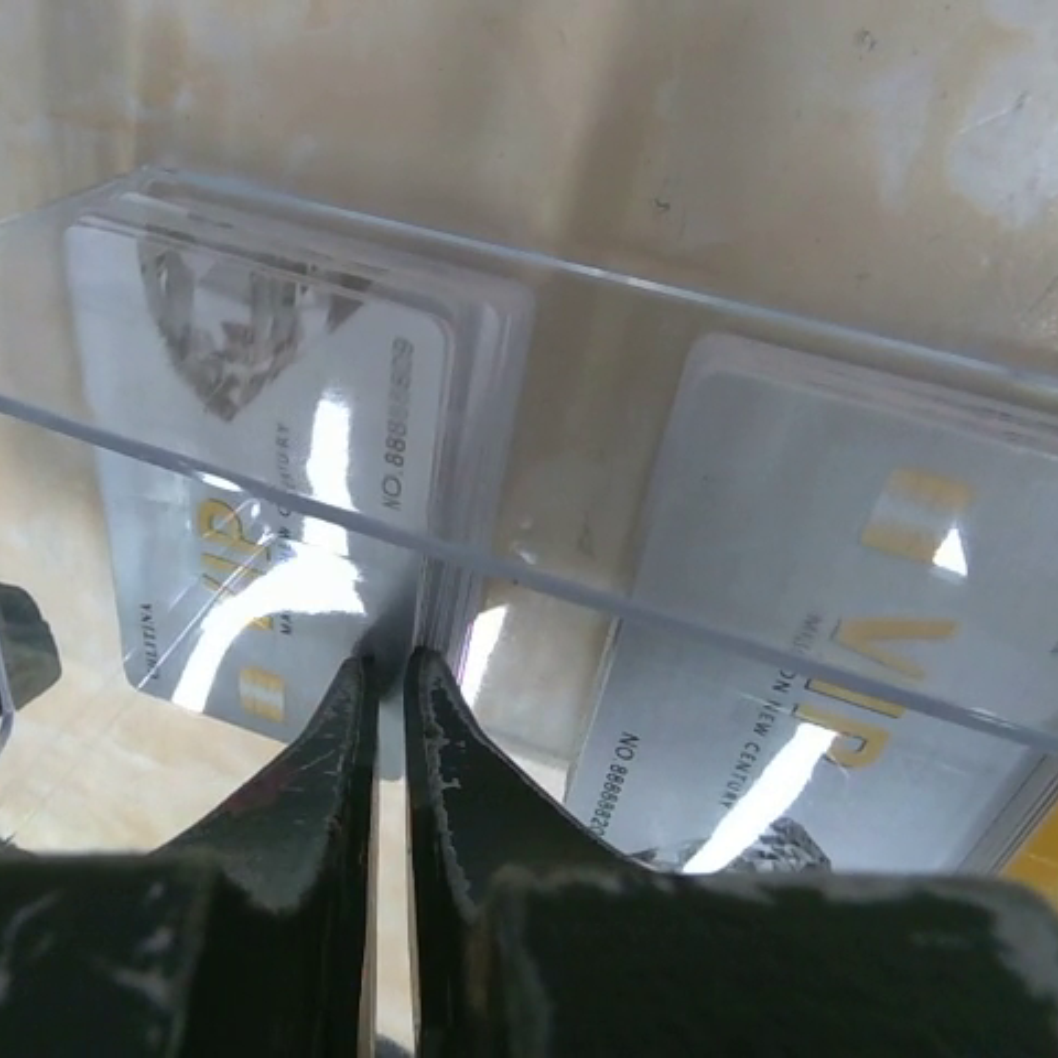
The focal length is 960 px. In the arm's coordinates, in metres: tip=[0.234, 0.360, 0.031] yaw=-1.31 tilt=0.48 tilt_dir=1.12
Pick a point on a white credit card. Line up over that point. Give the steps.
White credit card: pixel (261, 369)
Going straight down, the gripper lands at: (430, 612)
Error right in the picture ≈ -0.015 m
Error up in the picture ≈ 0.049 m
Picture right, in the arm's axes = (cos(yaw), sin(yaw)) = (cos(-1.31), sin(-1.31)) = (0.258, -0.966)
Picture up, in the arm's axes = (-sin(yaw), cos(yaw)) = (0.966, 0.258)
Move = error right × picture right + error up × picture up = -0.015 × (0.258, -0.966) + 0.049 × (0.966, 0.258) = (0.043, 0.027) m
Target = tip + move = (0.234, 0.360) + (0.043, 0.027) = (0.277, 0.387) m
Distance to move = √(0.043² + 0.027²) = 0.051 m
Already lined up (within 0.02 m)? 0.051 ≥ 0.02, so no
